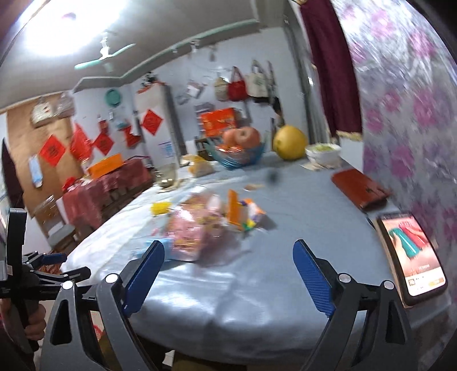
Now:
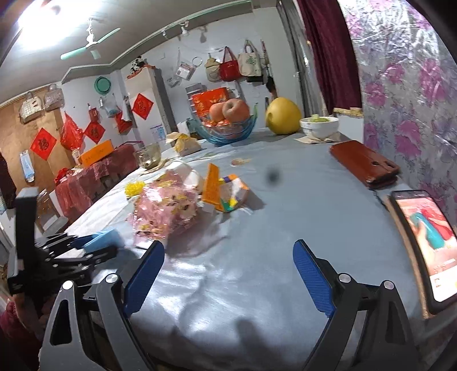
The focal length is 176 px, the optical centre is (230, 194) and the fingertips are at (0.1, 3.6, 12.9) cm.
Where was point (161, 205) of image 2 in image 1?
[193, 223]
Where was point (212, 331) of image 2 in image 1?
[240, 320]
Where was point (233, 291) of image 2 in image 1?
[256, 291]
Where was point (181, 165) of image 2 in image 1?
[204, 190]
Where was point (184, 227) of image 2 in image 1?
[212, 242]
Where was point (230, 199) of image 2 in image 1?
[247, 220]
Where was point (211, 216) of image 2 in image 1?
[233, 234]
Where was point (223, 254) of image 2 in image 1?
[246, 264]
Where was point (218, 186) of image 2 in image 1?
[236, 209]
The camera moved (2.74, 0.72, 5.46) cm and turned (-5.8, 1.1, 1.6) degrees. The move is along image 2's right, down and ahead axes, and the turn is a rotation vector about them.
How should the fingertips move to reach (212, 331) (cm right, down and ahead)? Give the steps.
In image 1: (240, 320)
Lens distortion: significant, but it mostly cancels in the depth
Corrected for the turn = (240, 320) rotated by (5.8, -1.1, -1.6) degrees = (239, 294)
Disparity in y = 294 - 331 = -37 px
Pixels from centre = 294 - 194 = 100 px
Depth = (focal length * move down - pixels from centre * move ahead) / disparity = (176 * 0.72 - 100 * 5.46) / (-37) = (126.72 - 546) / (-37) = -419.28 / (-37) = 11.3 cm
Right of the camera ~ -1.5 cm
Down from the camera ~ 11.3 cm
From the fingertips = (right, down, depth) - fingertips = (-1.5, 11.3, 11.3) - (0.1, 3.6, 12.9) = (-1.6, 7.7, -1.6) cm
Between the fingers? no
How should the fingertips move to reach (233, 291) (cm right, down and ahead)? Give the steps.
In image 1: (256, 291)
Lens distortion: too large to triangulate
Depth by eye ~ 13.9 cm
Right of the camera ~ 0.3 cm
Down from the camera ~ 8.6 cm
From the fingertips = (right, down, depth) - fingertips = (0.3, 8.6, 13.9) - (0.1, 3.6, 12.9) = (0.2, 5.0, 1.0) cm
Between the fingers? no
